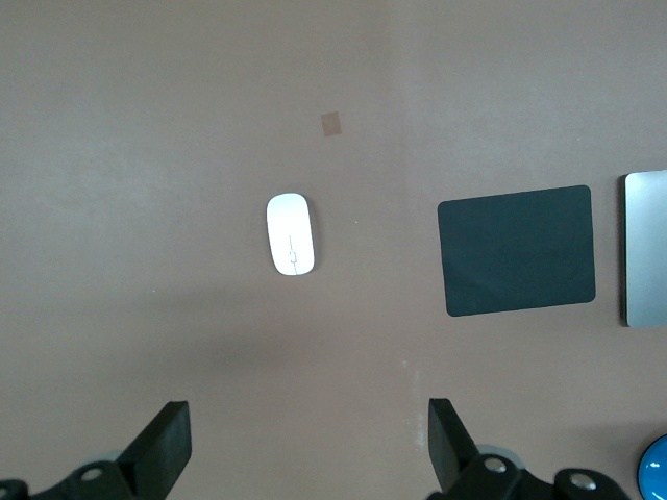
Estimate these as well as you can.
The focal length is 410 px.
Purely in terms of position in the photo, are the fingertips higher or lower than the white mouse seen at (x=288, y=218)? lower
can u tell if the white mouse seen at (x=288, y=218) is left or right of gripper left
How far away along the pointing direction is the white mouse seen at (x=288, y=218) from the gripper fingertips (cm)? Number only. 39.7
